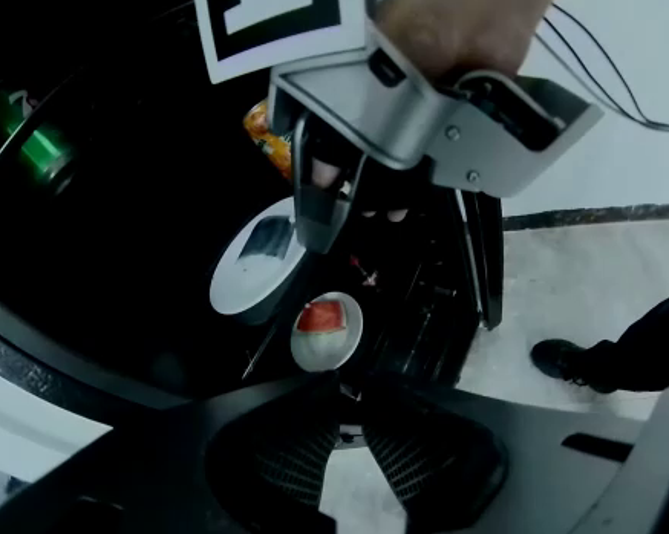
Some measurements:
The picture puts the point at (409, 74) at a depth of 6 cm.
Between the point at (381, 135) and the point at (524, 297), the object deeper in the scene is the point at (524, 297).
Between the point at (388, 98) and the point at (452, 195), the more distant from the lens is the point at (452, 195).
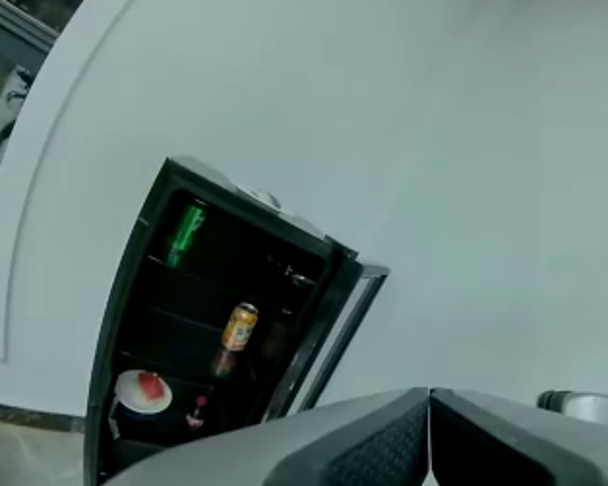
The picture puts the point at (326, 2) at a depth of 77 cm.
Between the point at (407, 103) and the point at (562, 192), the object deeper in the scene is the point at (407, 103).
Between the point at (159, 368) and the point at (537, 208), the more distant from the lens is the point at (159, 368).
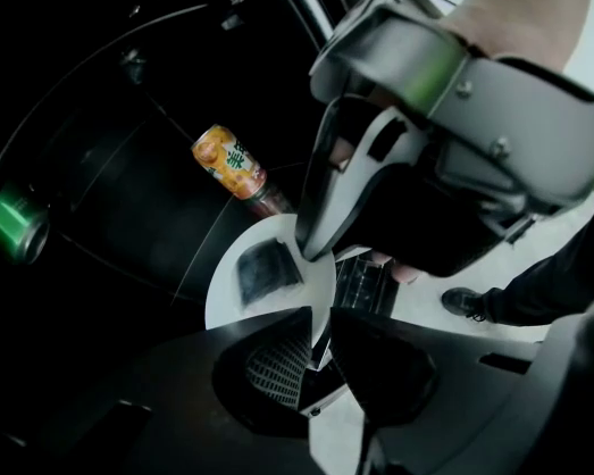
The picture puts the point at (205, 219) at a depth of 30 cm.
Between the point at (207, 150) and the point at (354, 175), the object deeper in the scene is the point at (207, 150).
